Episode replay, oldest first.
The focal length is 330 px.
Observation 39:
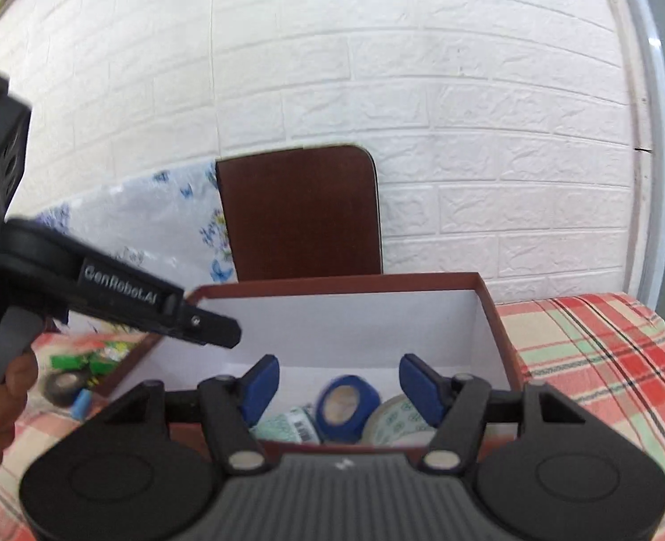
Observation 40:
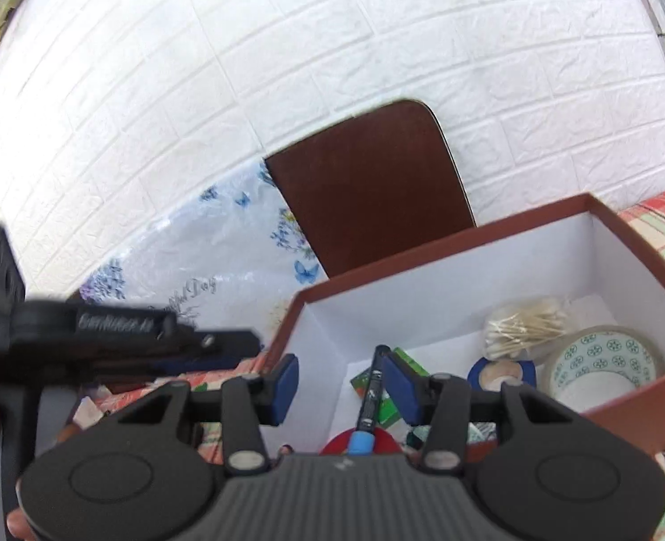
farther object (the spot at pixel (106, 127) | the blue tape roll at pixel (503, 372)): The spot at pixel (106, 127).
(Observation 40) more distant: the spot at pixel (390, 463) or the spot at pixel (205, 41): The spot at pixel (205, 41).
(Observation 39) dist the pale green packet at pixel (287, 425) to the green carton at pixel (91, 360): 0.31 m.
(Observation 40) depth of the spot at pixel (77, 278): 0.53 m.
